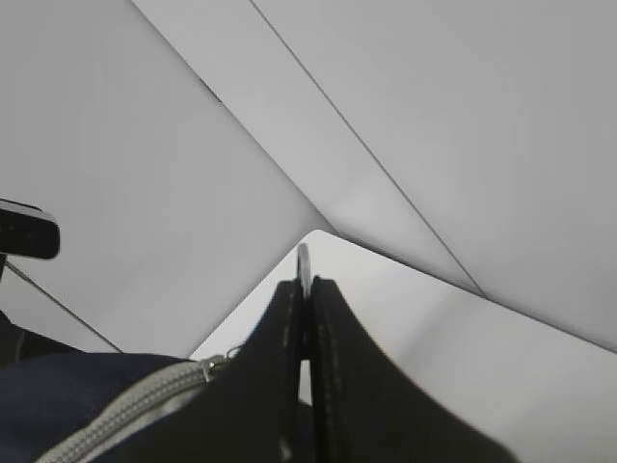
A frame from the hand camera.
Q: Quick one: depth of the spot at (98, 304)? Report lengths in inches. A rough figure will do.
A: Approximately 28in.
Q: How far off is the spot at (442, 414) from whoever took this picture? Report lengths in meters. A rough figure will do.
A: I'd say 0.07m.
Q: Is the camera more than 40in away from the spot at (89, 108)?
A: no
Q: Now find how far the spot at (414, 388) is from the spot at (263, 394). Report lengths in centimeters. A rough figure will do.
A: 2cm
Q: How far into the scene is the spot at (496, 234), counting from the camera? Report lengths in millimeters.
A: It's 307mm away.
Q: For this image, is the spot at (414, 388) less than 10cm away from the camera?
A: yes
